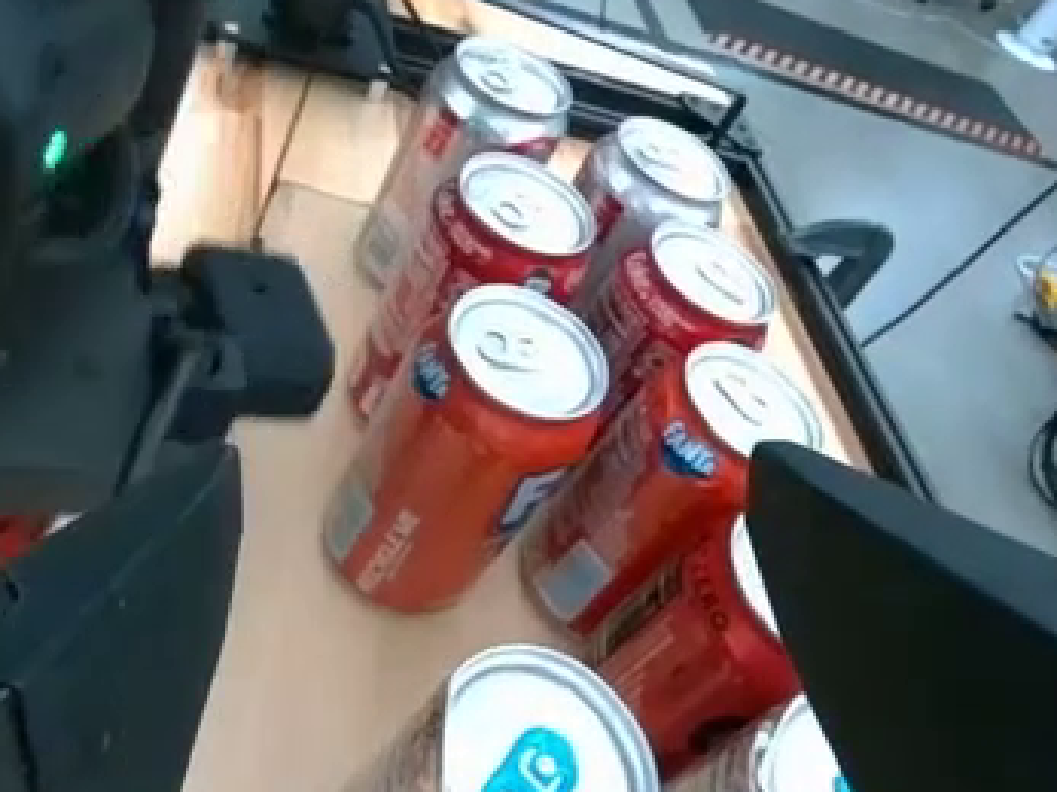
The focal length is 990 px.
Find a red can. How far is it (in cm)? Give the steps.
Pixel: (485, 424)
Endpoints: (386, 399), (538, 500)
Apparent size = sqrt((538 - 386)^2 + (500 - 399)^2) = 182 px
True size: about 5.8 cm
Depth = focal length * true size / apparent size = 990 * 5.8 / 182 = 31.5 cm
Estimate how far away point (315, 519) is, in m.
0.385
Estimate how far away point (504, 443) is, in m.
0.295
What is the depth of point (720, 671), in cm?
28.2
